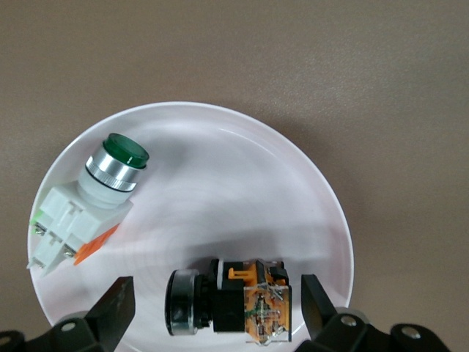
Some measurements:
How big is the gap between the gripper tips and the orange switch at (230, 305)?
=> 1.9 cm
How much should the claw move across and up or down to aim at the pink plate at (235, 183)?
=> 1.1 cm right, then 5.6 cm up
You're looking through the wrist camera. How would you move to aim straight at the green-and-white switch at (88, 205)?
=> 6.3 cm left, then 4.8 cm up
